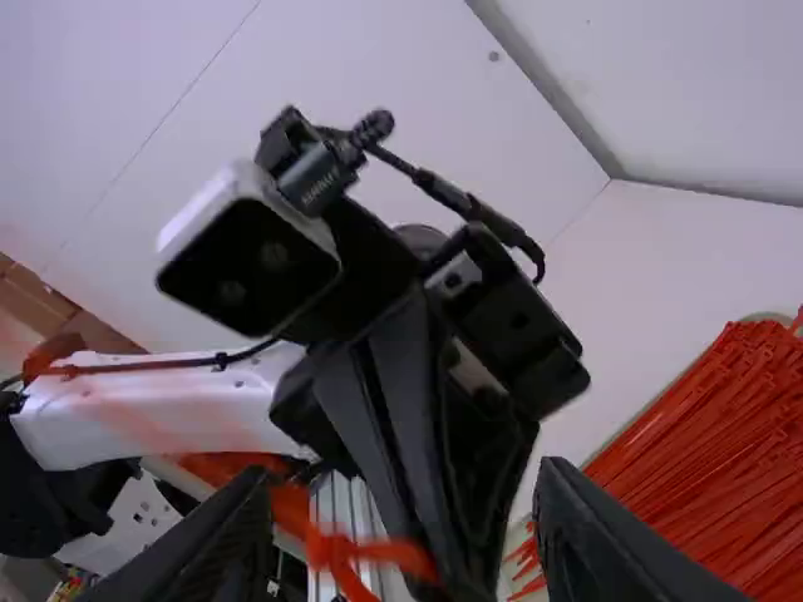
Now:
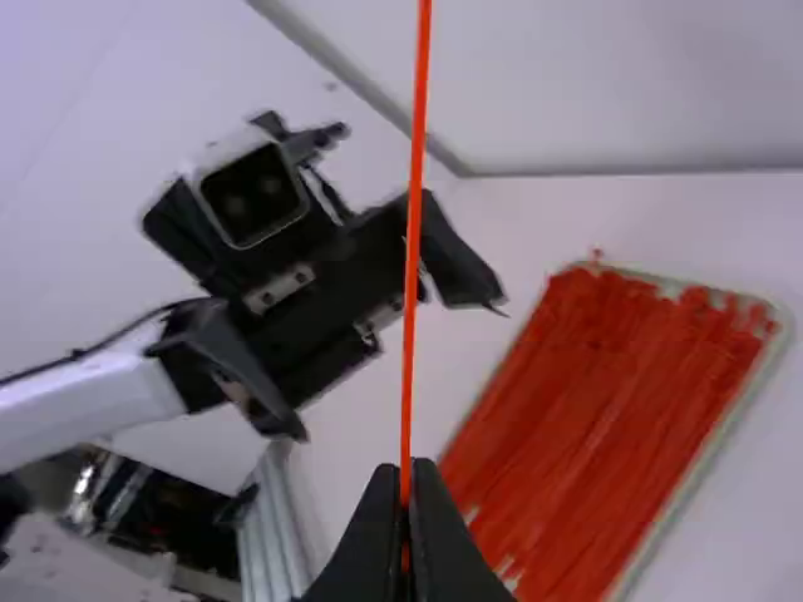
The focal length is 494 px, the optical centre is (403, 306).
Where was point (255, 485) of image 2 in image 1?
hidden
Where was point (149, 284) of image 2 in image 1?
hidden
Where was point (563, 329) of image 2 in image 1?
[741, 391]
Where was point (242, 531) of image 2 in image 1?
[315, 498]
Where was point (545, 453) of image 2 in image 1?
[696, 535]
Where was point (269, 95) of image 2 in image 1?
[427, 57]
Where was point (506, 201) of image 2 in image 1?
[671, 216]
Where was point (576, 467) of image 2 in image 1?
[742, 569]
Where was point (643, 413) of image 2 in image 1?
out of view
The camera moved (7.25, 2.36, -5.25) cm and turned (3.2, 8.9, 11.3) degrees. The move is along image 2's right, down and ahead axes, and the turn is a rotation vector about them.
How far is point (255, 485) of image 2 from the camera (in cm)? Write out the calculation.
Match in image 1: hidden, so can't triangulate
Estimated depth ~ 89.1 cm
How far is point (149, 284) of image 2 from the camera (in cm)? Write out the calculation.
Match in image 1: hidden, so can't triangulate
Estimated depth ~ 81.8 cm
